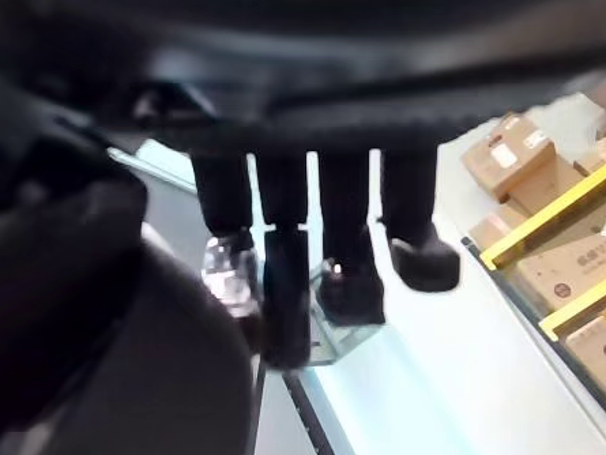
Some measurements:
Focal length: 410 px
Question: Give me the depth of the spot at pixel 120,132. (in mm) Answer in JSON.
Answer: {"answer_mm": 60}

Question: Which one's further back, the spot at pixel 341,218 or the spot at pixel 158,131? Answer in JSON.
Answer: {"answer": "spot at pixel 341,218"}

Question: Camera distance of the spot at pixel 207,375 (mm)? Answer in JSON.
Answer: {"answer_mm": 63}

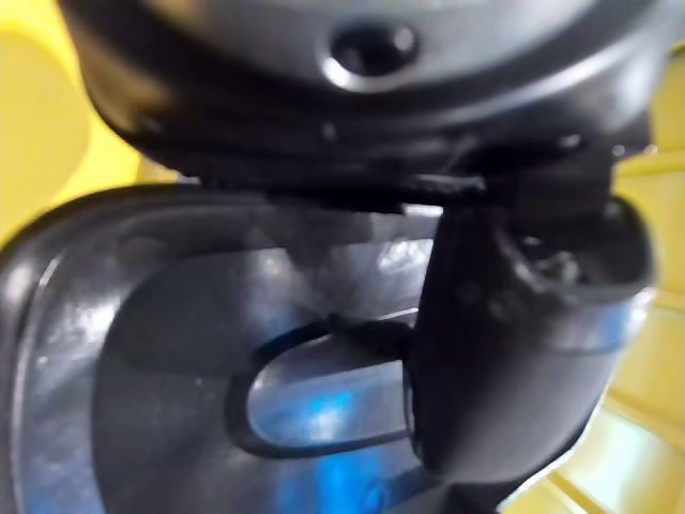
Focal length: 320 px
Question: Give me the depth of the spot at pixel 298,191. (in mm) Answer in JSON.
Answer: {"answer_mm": 64}

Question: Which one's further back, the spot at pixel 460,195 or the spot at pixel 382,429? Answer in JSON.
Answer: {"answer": "spot at pixel 382,429"}

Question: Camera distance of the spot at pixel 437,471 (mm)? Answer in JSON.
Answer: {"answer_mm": 79}

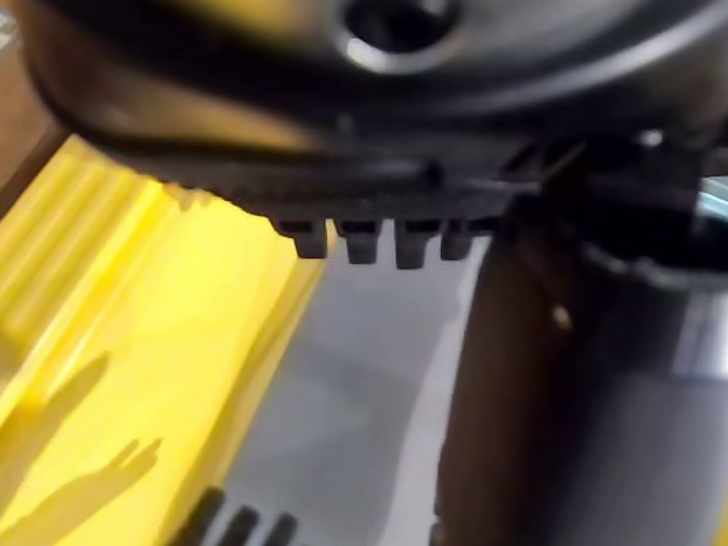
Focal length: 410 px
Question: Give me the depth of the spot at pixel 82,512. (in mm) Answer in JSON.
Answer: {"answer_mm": 204}

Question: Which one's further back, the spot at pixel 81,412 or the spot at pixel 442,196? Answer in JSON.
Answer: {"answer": "spot at pixel 81,412"}

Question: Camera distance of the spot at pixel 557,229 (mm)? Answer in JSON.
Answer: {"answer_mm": 50}

